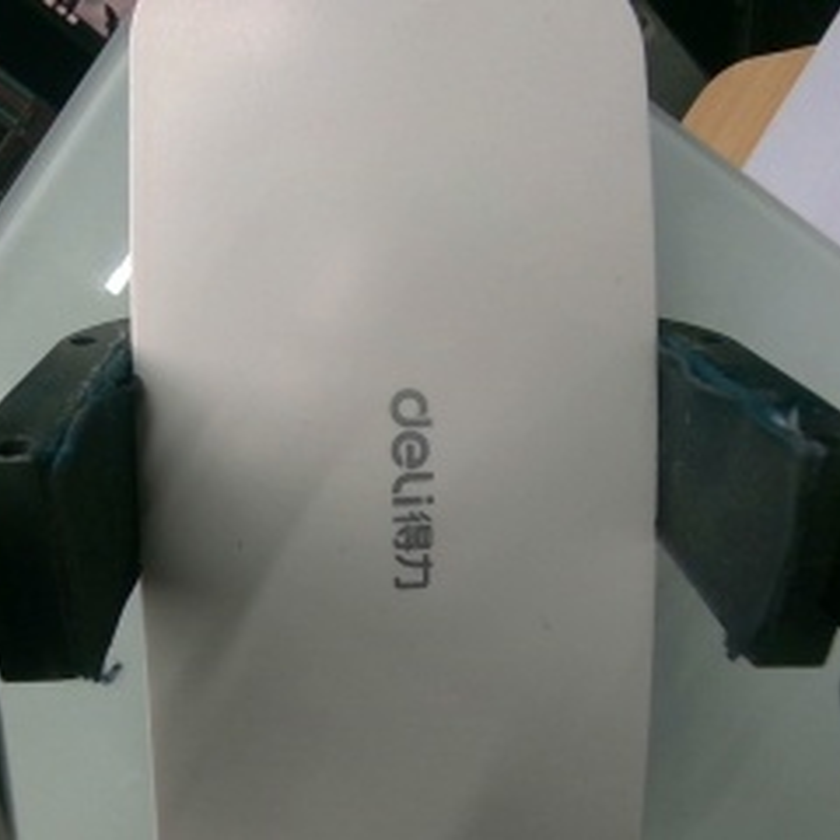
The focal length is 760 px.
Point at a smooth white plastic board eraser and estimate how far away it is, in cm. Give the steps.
Pixel: (393, 215)
Edges: (145, 419), (652, 419)
Apparent span = 652 - 145 = 507 px
Real span ≈ 6.4 cm
Depth = focal length × real span / apparent span = 760 × 6.4 / 507 = 9.6 cm
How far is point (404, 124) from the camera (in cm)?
9.3
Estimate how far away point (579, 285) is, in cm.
9.4
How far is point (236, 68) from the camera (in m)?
0.093
